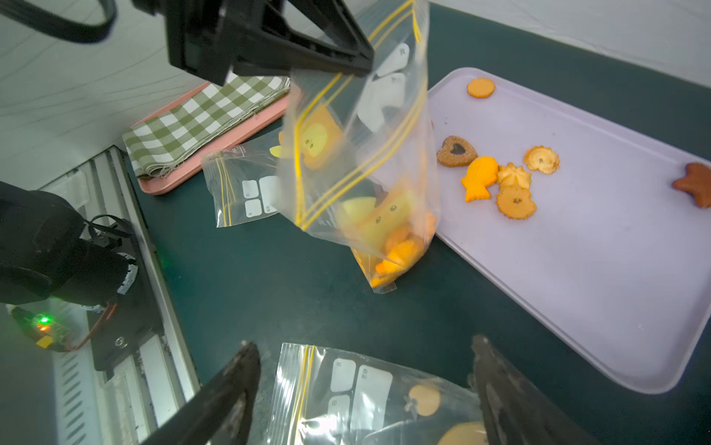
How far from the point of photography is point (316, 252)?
314 mm

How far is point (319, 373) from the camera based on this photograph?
0.794ft

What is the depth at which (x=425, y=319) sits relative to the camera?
25.6cm

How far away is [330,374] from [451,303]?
13.7 cm

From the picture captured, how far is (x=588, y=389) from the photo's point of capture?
0.690 feet

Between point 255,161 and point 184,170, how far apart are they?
0.128 metres

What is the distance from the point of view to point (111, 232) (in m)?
0.344

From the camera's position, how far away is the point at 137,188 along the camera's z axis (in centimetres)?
42.2

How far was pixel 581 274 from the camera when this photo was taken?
0.254 metres

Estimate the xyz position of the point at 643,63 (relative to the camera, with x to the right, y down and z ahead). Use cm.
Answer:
(45.5, -23.4, 40.6)

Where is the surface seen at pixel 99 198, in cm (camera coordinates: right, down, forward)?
(-44.8, -2.8, 42.1)

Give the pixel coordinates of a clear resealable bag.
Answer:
(358,154)

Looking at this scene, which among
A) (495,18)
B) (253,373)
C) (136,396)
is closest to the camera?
(253,373)

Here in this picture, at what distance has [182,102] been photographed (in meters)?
0.503

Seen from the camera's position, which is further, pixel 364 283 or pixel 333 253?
pixel 333 253

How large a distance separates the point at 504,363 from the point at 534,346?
0.660 feet

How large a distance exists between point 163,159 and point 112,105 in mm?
172

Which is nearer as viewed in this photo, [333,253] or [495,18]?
[333,253]
